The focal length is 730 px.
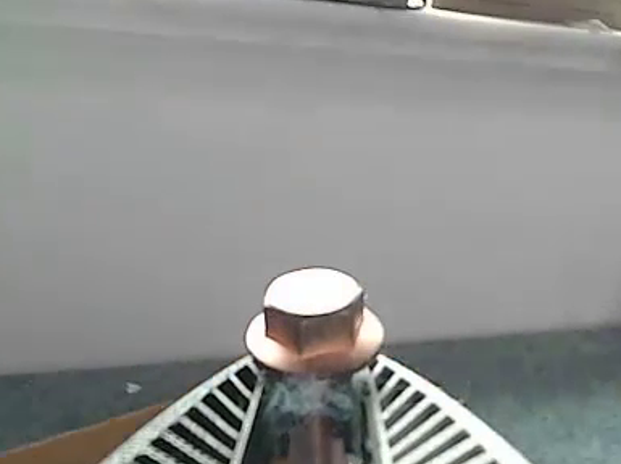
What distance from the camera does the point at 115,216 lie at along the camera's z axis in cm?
49.4

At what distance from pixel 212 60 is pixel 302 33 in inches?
2.39

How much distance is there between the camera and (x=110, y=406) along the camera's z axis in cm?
48.5

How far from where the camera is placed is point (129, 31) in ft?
1.462

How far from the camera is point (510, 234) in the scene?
596mm

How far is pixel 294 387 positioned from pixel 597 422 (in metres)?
0.464

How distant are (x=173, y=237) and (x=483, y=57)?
0.831ft

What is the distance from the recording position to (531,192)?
0.587m

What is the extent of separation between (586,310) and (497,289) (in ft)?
0.338

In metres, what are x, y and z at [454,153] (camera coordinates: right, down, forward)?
(0.109, -0.060, 0.552)

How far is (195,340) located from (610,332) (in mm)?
382

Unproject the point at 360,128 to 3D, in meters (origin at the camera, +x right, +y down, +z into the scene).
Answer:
(0.036, -0.074, 0.522)

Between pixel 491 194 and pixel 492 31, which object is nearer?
pixel 492 31

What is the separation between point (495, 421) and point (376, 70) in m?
0.261

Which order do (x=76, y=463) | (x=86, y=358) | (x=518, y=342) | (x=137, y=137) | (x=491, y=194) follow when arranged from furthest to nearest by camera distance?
(x=518, y=342) > (x=491, y=194) > (x=86, y=358) > (x=137, y=137) > (x=76, y=463)

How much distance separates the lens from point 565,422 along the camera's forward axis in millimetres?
512

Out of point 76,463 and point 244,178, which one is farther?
point 244,178

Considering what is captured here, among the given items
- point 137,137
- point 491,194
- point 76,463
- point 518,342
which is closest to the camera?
point 76,463

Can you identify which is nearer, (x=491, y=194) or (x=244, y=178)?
(x=244, y=178)

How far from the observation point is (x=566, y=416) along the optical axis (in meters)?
0.521

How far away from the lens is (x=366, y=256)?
564mm

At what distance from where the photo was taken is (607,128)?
58.5 cm

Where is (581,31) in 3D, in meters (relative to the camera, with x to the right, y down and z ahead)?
(0.198, -0.147, 0.530)
